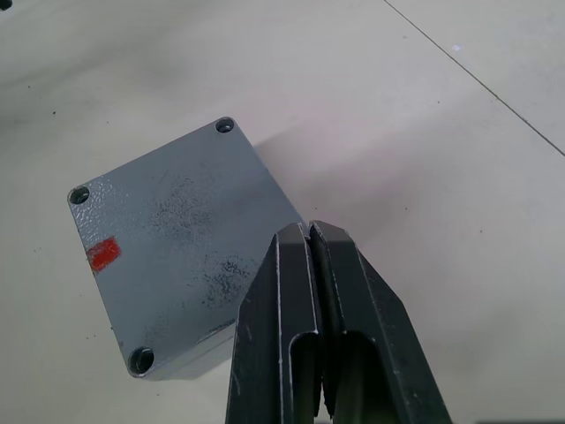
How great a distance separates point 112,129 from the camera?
8.60 inches

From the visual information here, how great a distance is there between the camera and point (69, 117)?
0.226 metres

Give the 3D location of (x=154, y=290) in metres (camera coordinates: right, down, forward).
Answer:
(-0.042, 0.026, 0.111)

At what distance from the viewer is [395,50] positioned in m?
0.233

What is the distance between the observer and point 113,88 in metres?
0.235

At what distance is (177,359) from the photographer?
104 mm

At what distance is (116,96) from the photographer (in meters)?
0.231

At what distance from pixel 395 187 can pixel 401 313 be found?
128 millimetres

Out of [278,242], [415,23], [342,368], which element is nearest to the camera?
[342,368]

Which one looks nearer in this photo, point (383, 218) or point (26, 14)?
point (383, 218)

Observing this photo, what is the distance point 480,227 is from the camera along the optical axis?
6.61 inches

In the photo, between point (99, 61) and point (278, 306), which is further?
point (99, 61)

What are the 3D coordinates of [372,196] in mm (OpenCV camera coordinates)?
(47, -7, 181)

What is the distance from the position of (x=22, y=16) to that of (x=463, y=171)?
0.359 meters

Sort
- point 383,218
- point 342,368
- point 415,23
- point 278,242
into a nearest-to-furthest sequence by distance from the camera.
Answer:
point 342,368, point 278,242, point 383,218, point 415,23

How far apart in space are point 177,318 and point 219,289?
16mm

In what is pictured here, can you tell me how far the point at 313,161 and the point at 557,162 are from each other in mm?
131

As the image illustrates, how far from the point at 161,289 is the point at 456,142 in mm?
172

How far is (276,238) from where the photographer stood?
9.3 cm

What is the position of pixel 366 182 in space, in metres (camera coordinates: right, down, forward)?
(0.045, -0.015, 0.185)

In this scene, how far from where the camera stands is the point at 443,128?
0.650 feet

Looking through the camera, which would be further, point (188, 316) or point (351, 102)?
point (351, 102)

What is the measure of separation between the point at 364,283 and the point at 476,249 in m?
0.123
